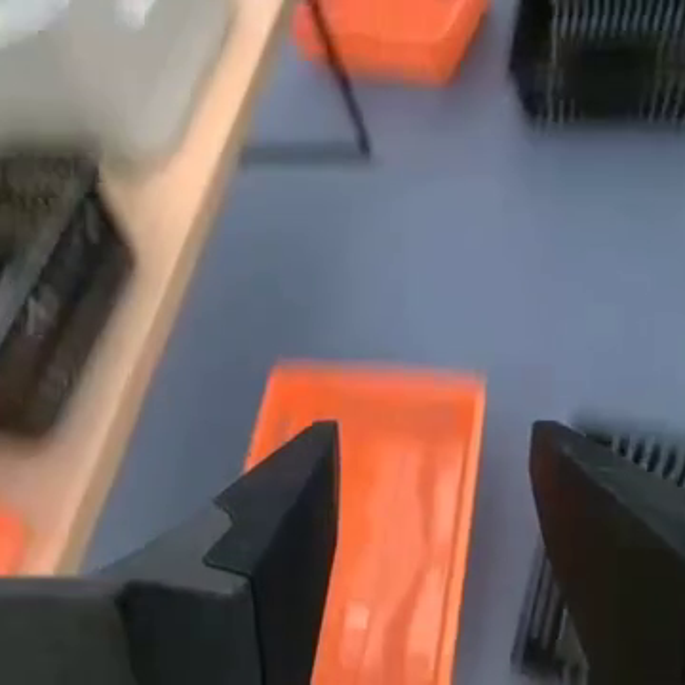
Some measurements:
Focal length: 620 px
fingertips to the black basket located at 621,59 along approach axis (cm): 35.5
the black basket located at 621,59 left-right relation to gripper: right
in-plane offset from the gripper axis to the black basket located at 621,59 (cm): 15.1 right; 9.7 up
